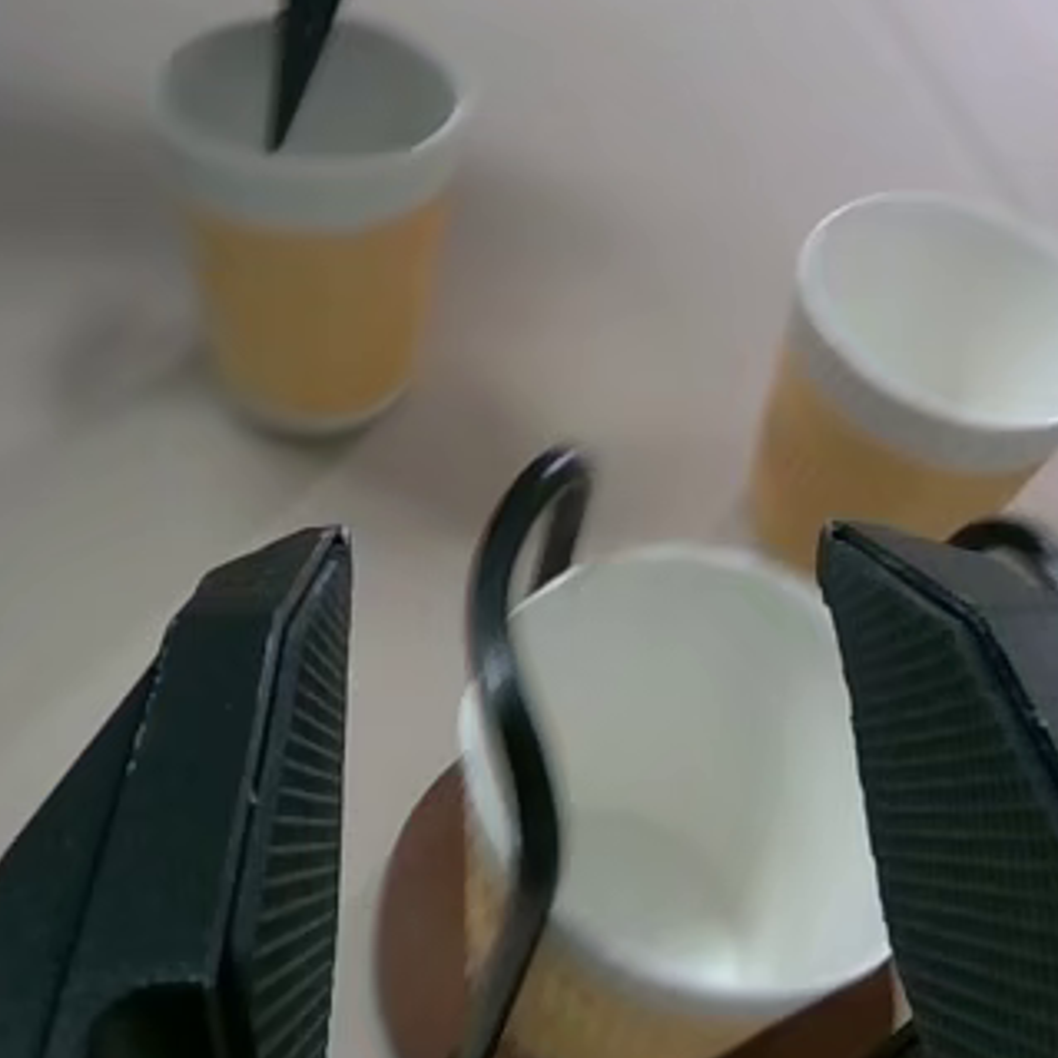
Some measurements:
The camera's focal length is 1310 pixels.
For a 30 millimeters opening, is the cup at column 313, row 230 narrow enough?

nope

